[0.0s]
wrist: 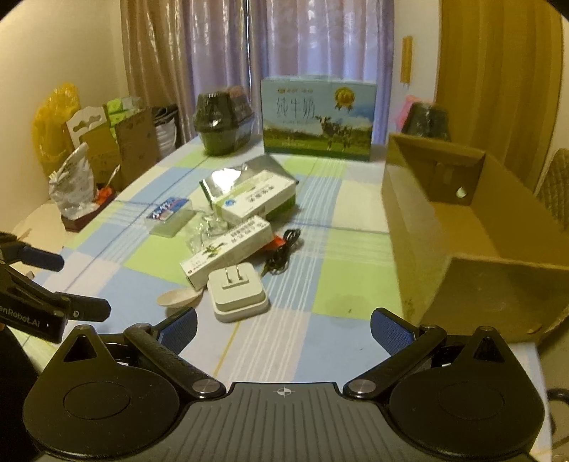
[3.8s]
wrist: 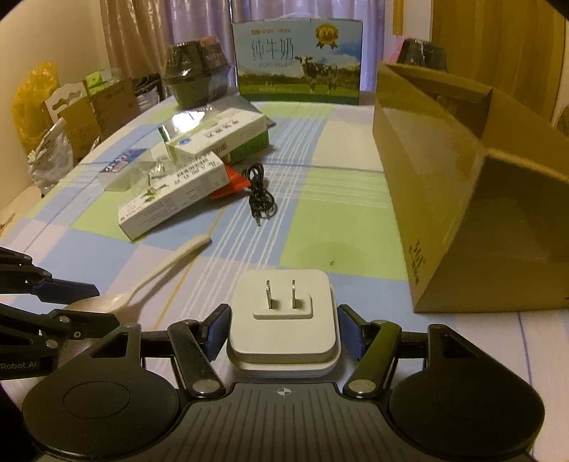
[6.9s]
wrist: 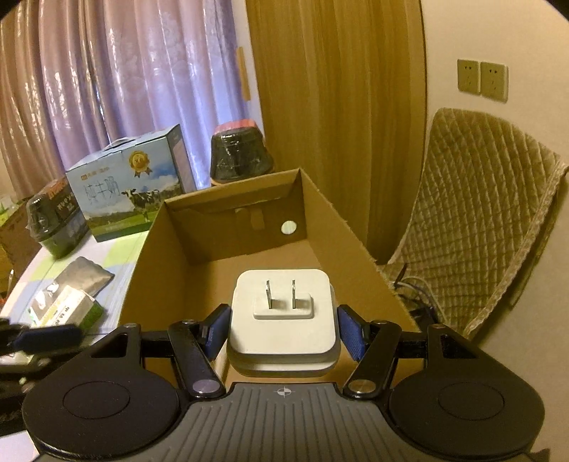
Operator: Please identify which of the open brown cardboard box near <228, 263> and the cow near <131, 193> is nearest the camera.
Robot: open brown cardboard box
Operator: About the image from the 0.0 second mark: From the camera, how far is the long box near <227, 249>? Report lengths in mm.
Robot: 329
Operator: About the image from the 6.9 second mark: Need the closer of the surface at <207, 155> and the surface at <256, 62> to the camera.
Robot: surface at <256, 62>
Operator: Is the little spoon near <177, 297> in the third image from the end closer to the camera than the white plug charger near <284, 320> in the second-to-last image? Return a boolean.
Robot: false
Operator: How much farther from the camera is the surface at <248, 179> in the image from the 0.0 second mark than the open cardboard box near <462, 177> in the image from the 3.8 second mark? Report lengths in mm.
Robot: 353
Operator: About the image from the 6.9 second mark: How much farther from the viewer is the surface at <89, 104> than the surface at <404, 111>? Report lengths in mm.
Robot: 394
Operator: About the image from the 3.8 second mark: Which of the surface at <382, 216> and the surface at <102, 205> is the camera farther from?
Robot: surface at <102, 205>
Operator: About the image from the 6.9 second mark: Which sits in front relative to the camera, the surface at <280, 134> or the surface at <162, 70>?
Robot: surface at <280, 134>
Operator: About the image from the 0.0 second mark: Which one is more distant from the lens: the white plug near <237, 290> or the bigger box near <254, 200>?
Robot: bigger box
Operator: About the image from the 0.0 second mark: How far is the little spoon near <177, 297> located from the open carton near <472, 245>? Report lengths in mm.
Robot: 461
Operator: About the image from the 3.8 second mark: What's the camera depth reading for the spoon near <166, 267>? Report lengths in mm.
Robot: 217
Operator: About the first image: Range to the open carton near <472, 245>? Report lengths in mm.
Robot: 374
